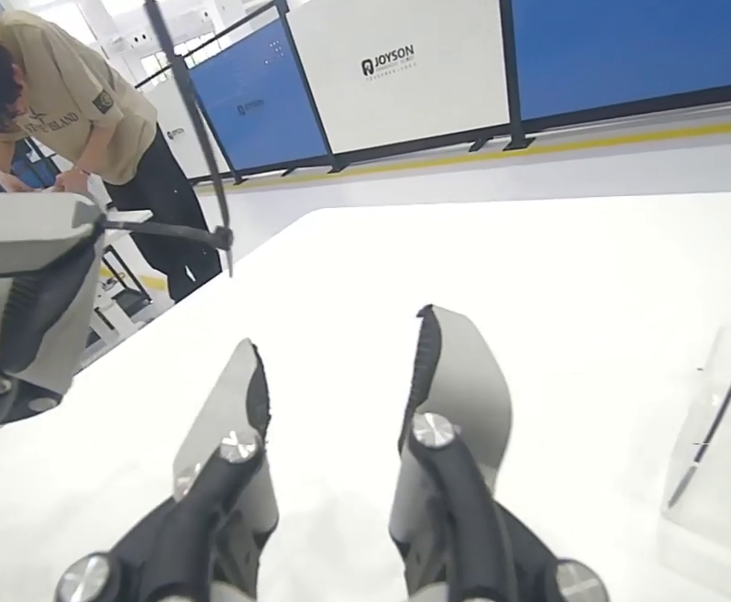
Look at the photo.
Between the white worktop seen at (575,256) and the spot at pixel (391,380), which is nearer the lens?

The spot at pixel (391,380) is nearer.

